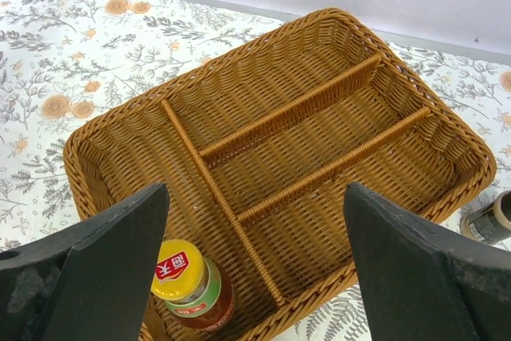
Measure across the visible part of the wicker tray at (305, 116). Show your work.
Actual size ≈ 29.6 cm
Edge pixels: (221, 56), (339, 292)
Size in the image = sqrt((339 - 221)^2 + (292 - 56)^2) = 264 px
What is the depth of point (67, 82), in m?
0.512
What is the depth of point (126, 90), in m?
0.502
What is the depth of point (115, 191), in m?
0.422
